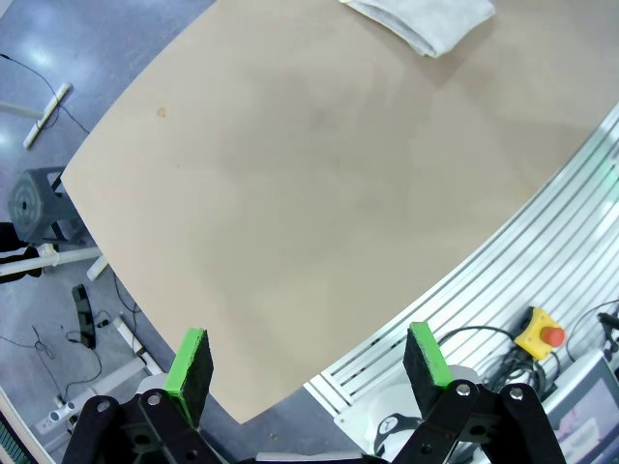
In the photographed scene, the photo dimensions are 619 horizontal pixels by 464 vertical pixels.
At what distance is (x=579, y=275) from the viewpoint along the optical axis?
576 millimetres

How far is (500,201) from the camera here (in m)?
0.466

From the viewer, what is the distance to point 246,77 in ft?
1.675

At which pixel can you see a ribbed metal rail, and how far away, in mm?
(542, 232), 586 mm

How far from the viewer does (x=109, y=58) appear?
1507 mm

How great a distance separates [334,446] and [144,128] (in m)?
1.589

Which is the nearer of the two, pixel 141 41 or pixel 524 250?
pixel 524 250

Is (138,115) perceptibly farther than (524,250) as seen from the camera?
No

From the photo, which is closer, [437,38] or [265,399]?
[437,38]

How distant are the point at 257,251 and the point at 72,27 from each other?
2187 mm

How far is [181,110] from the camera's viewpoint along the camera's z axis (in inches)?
20.90

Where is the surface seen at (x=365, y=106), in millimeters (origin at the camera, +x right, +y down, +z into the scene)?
(83, -194, 487)

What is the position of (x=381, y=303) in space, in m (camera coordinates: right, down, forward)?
(0.107, 0.095, 0.504)

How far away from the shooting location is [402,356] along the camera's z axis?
0.645m

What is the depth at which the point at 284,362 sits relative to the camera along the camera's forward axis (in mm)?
532

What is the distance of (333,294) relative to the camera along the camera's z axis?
1.685 feet

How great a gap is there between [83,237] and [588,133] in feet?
6.664

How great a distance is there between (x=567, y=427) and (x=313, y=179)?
0.748m

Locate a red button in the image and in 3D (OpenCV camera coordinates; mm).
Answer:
(556,336), at (440, 174, 497)
